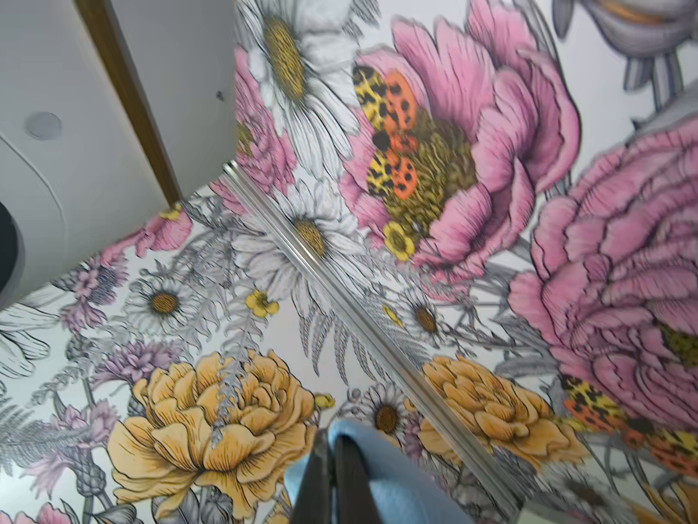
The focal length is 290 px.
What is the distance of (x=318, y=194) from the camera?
53.9 cm

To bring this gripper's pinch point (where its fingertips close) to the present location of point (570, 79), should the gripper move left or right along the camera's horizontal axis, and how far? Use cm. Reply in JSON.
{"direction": "right", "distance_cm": 16.5}

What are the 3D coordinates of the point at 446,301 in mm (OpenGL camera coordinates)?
(149, -58, -460)

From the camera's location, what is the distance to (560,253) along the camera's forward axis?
0.30 meters

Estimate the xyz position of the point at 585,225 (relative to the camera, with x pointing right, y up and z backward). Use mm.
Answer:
(207, 30, -271)

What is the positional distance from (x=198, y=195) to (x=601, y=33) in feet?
2.18

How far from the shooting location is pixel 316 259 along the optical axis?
681 mm

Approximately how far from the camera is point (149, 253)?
57.1 cm

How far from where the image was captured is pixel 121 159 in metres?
1.45

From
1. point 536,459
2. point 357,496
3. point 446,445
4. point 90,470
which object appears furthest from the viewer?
point 446,445

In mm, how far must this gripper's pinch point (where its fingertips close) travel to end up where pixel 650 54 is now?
277

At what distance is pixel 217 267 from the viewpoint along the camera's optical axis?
1.999ft

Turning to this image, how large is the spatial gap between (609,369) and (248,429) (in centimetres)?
54.9

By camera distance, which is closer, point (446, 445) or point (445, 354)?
point (445, 354)

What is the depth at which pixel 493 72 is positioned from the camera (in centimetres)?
25.6

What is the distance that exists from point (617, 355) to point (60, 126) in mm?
1811

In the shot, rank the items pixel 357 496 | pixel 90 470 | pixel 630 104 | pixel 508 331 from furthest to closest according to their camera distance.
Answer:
pixel 90 470, pixel 508 331, pixel 630 104, pixel 357 496

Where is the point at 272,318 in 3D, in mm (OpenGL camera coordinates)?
(-165, -114, -619)

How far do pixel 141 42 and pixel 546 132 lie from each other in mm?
1600

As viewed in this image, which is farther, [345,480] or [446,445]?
[446,445]

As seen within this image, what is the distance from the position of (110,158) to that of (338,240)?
148.7cm

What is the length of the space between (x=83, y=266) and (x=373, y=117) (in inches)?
22.61

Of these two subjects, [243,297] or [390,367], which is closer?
[243,297]

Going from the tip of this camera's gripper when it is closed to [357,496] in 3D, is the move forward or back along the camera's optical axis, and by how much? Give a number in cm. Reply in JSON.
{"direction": "back", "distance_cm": 2.8}

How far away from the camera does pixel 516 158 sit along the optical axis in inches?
10.99

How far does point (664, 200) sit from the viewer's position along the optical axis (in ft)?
0.74

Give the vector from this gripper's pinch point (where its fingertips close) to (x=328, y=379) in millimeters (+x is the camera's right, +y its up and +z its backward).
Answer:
(-40, -182, -526)
